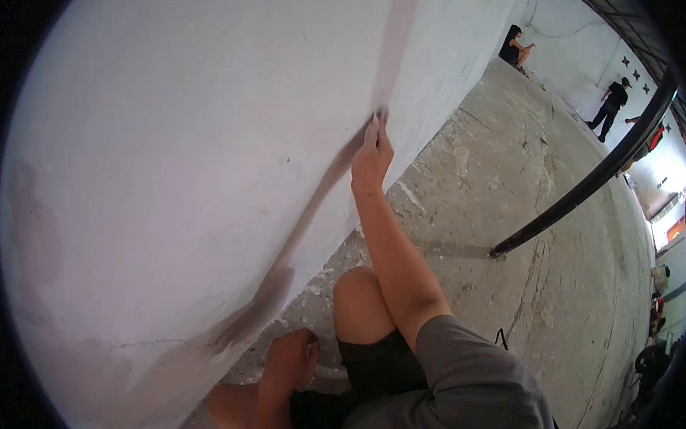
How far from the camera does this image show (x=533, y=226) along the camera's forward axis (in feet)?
2.162

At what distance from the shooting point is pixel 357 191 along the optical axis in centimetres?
38.2

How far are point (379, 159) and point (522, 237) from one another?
2.322 ft

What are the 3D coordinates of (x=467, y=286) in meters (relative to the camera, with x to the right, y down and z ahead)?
(0.517, 0.301, 0.823)

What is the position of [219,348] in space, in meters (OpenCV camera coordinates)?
(-0.288, 0.308, 0.409)

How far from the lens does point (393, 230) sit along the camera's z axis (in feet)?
1.186

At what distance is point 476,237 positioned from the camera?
943mm

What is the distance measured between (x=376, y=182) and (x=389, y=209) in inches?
1.92

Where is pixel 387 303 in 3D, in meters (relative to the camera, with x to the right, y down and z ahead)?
(0.075, 0.152, 0.369)

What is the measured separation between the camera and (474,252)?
910 millimetres

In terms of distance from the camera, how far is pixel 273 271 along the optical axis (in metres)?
0.441

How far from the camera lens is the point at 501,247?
82.2 cm

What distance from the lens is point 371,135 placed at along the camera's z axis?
368mm

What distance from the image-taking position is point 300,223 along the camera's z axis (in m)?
0.421

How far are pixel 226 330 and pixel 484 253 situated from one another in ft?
3.382
